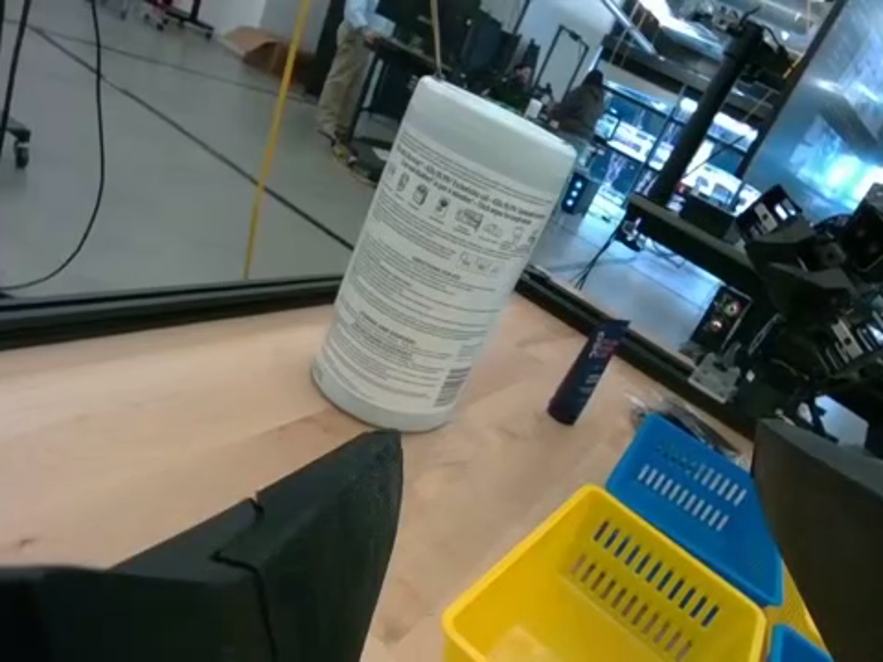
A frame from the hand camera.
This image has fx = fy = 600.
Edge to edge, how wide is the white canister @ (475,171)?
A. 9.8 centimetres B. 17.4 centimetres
A
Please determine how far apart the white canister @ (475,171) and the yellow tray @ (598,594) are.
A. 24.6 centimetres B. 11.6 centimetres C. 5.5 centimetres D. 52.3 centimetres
A
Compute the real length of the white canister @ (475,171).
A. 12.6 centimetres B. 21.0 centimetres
B
